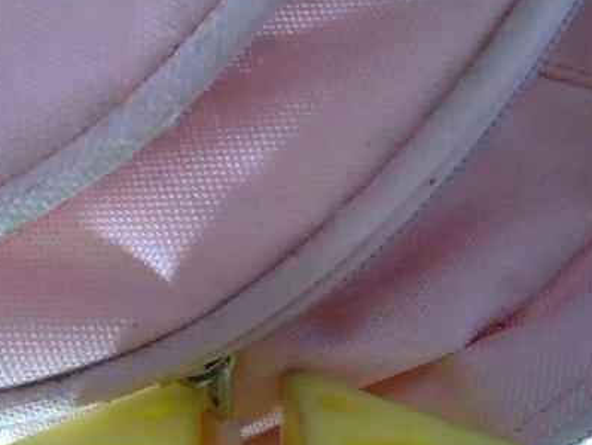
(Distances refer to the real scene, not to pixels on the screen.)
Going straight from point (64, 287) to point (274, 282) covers 0.03 m.
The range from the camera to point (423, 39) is 0.08 m.
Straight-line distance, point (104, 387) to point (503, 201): 0.07 m.
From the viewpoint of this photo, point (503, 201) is 0.10 m away.
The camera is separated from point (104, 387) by 0.07 m.
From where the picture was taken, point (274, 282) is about 0.08 m away.
